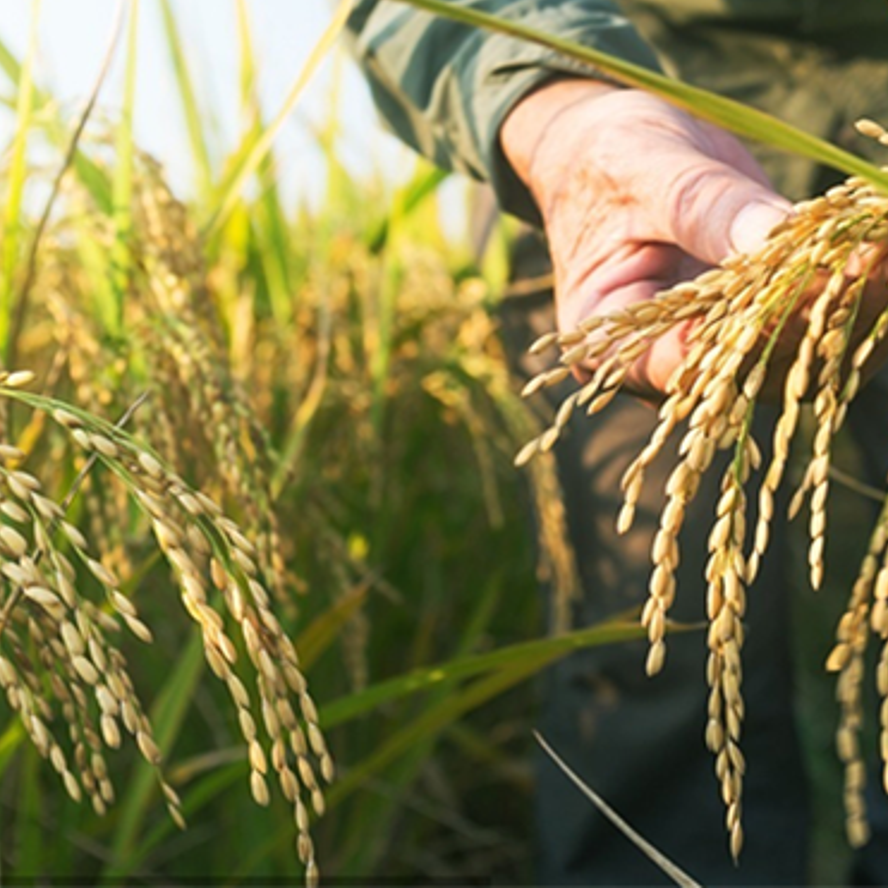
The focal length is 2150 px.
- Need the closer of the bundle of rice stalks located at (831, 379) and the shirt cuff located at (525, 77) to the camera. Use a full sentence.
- Depth-wise, of the bundle of rice stalks located at (831, 379) and the shirt cuff located at (525, 77), the nearer is the bundle of rice stalks.
